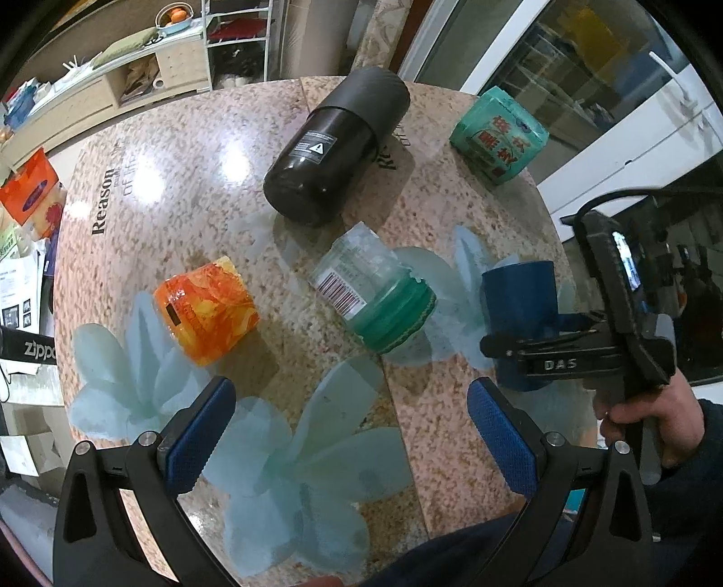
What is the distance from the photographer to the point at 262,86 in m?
0.268

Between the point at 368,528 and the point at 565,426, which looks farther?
the point at 565,426

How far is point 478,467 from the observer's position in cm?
22.8

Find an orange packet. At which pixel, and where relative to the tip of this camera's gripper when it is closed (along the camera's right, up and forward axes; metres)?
(206, 309), offset (-0.088, 0.029, 0.017)

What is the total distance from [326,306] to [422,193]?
162mm

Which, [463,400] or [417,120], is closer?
[463,400]

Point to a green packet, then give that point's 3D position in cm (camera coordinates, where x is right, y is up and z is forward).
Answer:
(499, 135), at (16.2, 18.5, 24.1)

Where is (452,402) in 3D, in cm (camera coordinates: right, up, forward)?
(9.0, -9.6, 23.6)

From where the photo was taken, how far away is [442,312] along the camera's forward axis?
0.830 feet

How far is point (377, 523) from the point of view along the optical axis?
0.195 m

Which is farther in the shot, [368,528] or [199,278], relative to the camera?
[368,528]

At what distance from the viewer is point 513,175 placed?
0.863 feet

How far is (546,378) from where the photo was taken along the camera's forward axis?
0.542ft

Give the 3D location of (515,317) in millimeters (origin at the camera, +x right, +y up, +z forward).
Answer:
(142, -15, 219)

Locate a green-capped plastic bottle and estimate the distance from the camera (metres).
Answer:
[375,293], 0.176 metres

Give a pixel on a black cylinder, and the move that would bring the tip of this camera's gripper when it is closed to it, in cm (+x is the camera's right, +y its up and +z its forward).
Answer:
(335,144), offset (-1.5, 15.1, 5.3)

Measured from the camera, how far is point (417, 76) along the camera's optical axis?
113.7cm

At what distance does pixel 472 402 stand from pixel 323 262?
0.403 feet

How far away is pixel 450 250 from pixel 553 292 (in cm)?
11.5

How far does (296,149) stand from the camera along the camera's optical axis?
17.9 centimetres

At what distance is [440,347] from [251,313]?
0.167 meters
